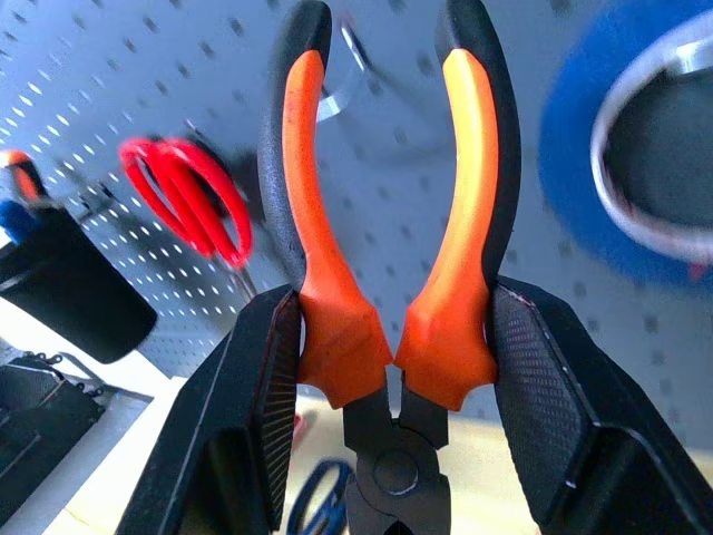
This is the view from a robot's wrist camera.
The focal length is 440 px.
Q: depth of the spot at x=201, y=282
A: 404 mm, roughly.
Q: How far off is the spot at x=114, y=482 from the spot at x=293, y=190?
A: About 594 mm, straight-line.
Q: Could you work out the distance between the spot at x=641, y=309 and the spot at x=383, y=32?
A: I'd say 173 mm.
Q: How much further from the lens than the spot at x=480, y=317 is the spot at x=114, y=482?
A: 444 mm, approximately.
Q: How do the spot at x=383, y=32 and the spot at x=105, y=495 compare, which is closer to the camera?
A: Going with the spot at x=383, y=32.
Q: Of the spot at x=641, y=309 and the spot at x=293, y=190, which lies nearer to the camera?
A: Pretty sure it's the spot at x=293, y=190.
